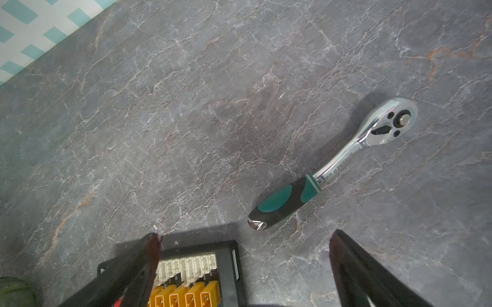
Prompt: Give the end-effector-frame move to the ratchet wrench located at x=332, y=170, all three parts.
Response: 7.1 cm right, 1.3 cm up and 5.3 cm forward

Prompt: 1 cm forward along the gripper axis — would that still leave it short of the black connector board located at x=197, y=274? Reply YES or NO.
Response: YES

Prompt: Give me the side offset to the black connector board located at x=197, y=274, measured from the fingertips.
Response: 3.9 cm left

